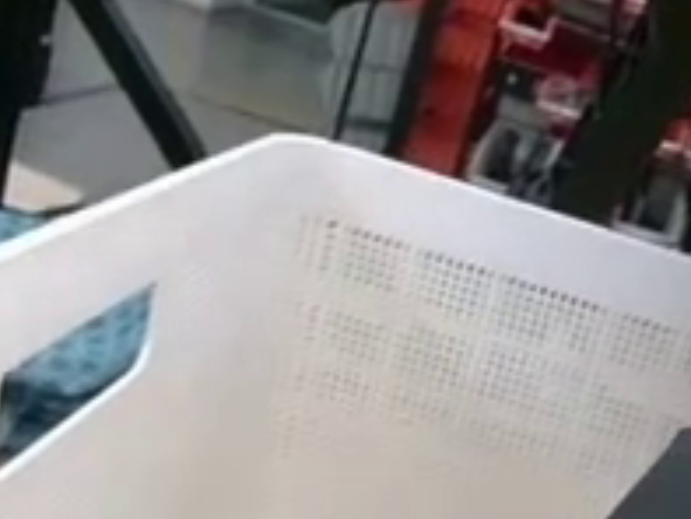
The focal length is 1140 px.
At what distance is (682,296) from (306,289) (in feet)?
0.431

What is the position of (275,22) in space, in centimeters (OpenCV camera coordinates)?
(-29.3, -109.9, 549.6)

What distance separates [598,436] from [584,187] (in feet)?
0.860

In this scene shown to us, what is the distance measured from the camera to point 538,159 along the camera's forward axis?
7.418ft

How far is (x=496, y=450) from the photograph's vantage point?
1.333 feet

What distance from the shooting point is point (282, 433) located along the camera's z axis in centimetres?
42.2

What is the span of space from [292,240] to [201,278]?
0.213 ft

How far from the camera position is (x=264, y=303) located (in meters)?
0.402

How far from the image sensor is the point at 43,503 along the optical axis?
0.273 meters

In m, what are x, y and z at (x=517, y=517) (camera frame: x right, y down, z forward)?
(0.063, 0.094, 0.409)

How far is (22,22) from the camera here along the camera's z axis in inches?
29.40

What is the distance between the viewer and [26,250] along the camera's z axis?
241mm

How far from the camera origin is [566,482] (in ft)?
1.319

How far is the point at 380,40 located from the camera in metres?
2.565

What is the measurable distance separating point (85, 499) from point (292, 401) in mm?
132

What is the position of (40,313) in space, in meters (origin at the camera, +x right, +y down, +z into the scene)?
(-0.060, 0.011, 0.252)
